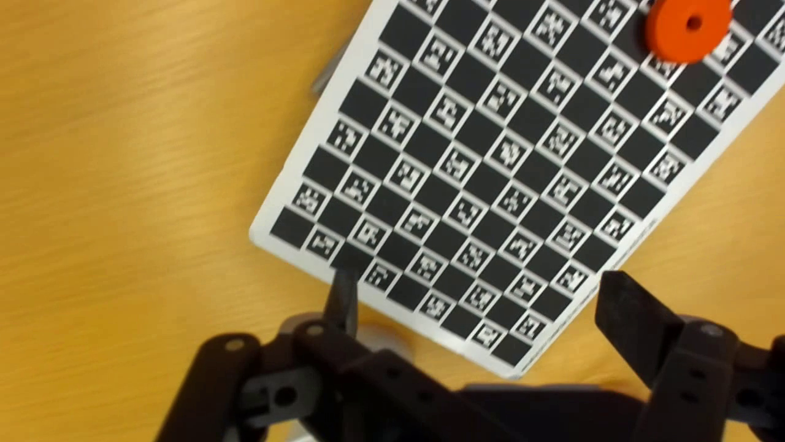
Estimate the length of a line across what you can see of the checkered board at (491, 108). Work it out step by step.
Physical size: about 20.0 cm
Edge pixels: (355, 34), (673, 206)
Apparent size = sqrt((673 - 355)^2 + (206 - 34)^2) = 362 px
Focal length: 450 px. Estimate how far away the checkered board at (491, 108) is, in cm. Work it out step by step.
Depth = focal length * physical size / apparent size = 450 * 20.0 / 362 = 24.9 cm
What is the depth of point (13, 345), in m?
0.32
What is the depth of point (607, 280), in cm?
15.4
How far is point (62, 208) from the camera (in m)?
0.28
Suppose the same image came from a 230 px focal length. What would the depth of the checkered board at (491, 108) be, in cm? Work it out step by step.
Depth = focal length * physical size / apparent size = 230 * 20.0 / 362 = 12.7 cm
